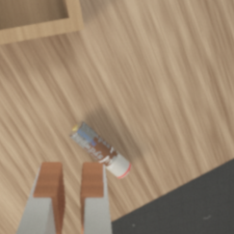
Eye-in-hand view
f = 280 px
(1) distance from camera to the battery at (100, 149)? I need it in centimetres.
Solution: 18.9
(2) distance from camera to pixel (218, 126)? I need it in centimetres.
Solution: 22.0
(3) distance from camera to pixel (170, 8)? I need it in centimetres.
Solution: 18.8
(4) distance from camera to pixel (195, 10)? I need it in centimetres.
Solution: 19.2
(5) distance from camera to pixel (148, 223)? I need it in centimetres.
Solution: 23.3
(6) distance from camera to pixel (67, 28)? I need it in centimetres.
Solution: 14.7
